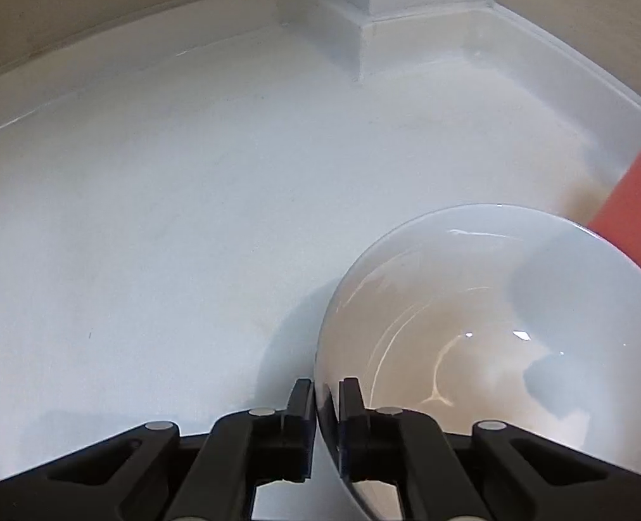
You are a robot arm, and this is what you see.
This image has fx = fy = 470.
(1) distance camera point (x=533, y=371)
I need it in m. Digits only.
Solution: 0.200
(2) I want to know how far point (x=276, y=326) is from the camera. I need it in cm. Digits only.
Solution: 24.9
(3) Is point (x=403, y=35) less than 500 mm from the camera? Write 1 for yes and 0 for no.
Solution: 1
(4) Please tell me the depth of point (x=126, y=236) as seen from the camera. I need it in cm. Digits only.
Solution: 28.9
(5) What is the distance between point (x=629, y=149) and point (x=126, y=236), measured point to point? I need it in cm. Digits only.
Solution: 38.8
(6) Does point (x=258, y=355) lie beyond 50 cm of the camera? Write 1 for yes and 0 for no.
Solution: 0
